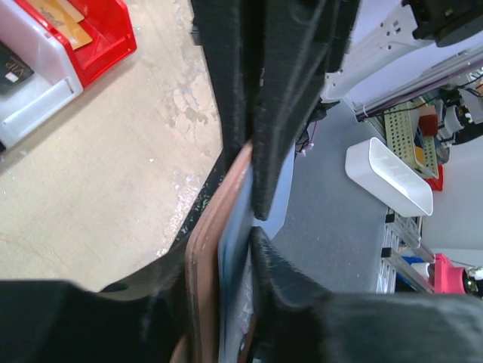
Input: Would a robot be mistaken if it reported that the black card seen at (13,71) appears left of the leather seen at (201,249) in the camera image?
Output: no
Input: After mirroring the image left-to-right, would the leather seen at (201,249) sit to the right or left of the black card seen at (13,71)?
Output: left
